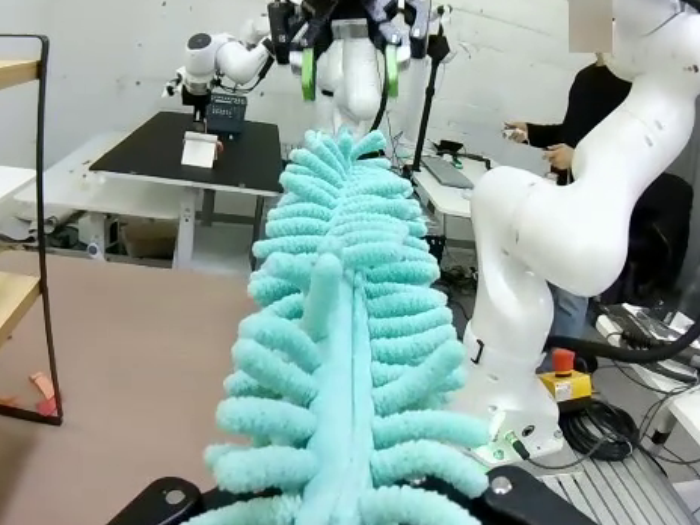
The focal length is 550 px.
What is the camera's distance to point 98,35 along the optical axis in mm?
2776

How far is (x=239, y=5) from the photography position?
9.415 ft

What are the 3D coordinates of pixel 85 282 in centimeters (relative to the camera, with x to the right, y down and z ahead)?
(-37.6, 3.0, 71.9)

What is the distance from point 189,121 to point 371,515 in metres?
2.38

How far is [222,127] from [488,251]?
1.65 m

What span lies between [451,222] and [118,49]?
2266 mm

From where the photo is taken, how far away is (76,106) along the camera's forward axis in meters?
2.91

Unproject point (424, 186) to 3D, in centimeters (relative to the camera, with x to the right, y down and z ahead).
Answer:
(27.7, -27.9, 199.8)

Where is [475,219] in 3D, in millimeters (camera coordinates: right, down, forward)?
(174, -58, 739)

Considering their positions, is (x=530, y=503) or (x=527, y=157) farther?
(x=527, y=157)

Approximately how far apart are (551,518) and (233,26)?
3237mm

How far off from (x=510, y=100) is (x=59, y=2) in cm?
288.1

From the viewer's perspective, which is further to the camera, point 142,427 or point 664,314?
point 664,314

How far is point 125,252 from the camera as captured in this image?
7.985ft

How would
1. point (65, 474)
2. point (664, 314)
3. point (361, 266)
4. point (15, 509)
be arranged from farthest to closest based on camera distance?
point (664, 314)
point (65, 474)
point (15, 509)
point (361, 266)

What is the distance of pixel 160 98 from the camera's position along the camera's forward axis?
3.01 m

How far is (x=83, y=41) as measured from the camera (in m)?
2.77

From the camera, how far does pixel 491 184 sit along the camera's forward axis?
0.72 metres

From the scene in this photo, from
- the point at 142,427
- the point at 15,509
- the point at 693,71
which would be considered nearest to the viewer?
the point at 15,509

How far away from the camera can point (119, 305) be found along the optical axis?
686mm

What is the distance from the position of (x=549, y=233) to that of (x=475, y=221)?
0.422 feet

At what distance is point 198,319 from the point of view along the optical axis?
2.306ft

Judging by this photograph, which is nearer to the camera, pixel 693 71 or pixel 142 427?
pixel 142 427
